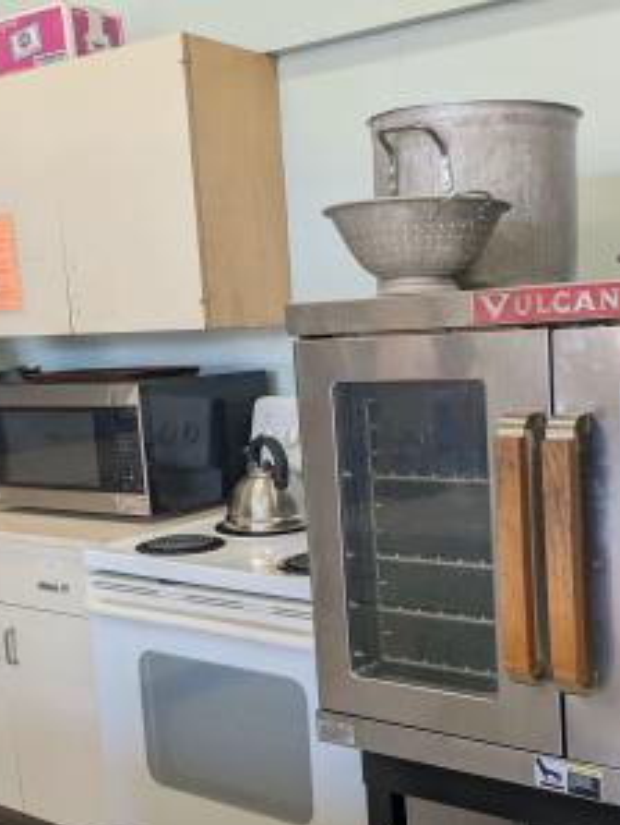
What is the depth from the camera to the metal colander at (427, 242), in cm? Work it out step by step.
Edges: (323, 214), (509, 204)
Actual size across the line of sight ≈ 28.2 cm
Size in pixels = √((509 − 323)² + (214 − 204)²) = 186 px
Focal length ≈ 1040 px
Depth = focal length × actual size ÷ size in pixels = 1040 × 28.2 ÷ 186 = 157.7 cm
